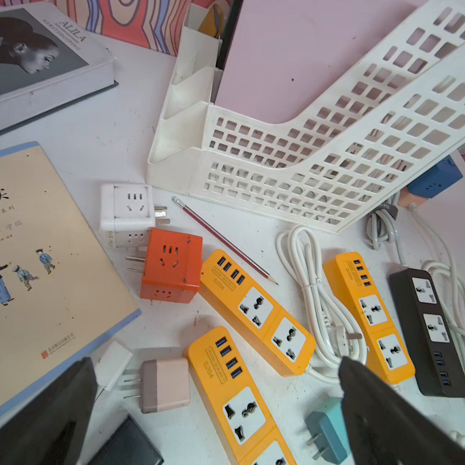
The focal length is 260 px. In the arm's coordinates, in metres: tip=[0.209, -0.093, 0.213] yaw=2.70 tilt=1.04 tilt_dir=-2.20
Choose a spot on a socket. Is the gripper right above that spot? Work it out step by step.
Socket: pixel (231, 291)
Going straight down, the gripper lands at: (158, 388)
Gap right in the picture ≈ 0.075 m
Gap up in the picture ≈ 0.093 m
Picture right, in the arm's axes = (cos(yaw), sin(yaw)) = (cos(2.70), sin(2.70)) = (-0.904, 0.427)
Picture up, in the arm's axes = (-sin(yaw), cos(yaw)) = (-0.427, -0.904)
Move = gap right * picture right + gap up * picture up = 0.075 * (-0.904, 0.427) + 0.093 * (-0.427, -0.904) = (-0.108, -0.052) m
New position = tip + move = (0.209, -0.093) + (-0.108, -0.052) = (0.101, -0.145) m
Distance to move = sqrt((-0.108)^2 + (-0.052)^2) = 0.120 m
Lined up (within 0.02 m)? 0.120 >= 0.02, so no
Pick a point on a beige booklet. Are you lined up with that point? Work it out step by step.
Beige booklet: pixel (20, 291)
Going straight down, the gripper lands at: (158, 388)
Gap right in the picture ≈ -0.147 m
Gap up in the picture ≈ 0.082 m
Picture right, in the arm's axes = (cos(yaw), sin(yaw)) = (cos(2.70), sin(2.70)) = (-0.904, 0.427)
Picture up, in the arm's axes = (-sin(yaw), cos(yaw)) = (-0.427, -0.904)
Move = gap right * picture right + gap up * picture up = -0.147 * (-0.904, 0.427) + 0.082 * (-0.427, -0.904) = (0.098, -0.137) m
New position = tip + move = (0.209, -0.093) + (0.098, -0.137) = (0.307, -0.230) m
Distance to move = sqrt(0.098^2 + (-0.137)^2) = 0.168 m
Lined up (within 0.02 m)? 0.168 >= 0.02, so no
